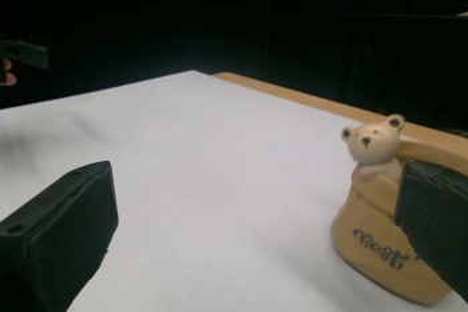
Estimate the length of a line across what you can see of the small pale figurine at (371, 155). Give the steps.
Actual span: about 3.2 cm
Opposite edges: (371, 178), (372, 123)
Span in pixels = sqrt((372 - 371)^2 + (178 - 123)^2) = 55 px
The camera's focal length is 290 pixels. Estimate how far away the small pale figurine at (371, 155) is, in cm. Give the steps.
Distance from the camera = focal length * actual span / span in pixels = 290 * 3.2 / 55 = 16.9 cm
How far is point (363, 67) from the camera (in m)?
1.51
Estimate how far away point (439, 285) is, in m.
0.17
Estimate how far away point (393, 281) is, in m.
0.18
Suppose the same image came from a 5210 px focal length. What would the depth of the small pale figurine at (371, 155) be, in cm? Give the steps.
Distance from the camera = focal length * actual span / span in pixels = 5210 * 3.2 / 55 = 303.1 cm
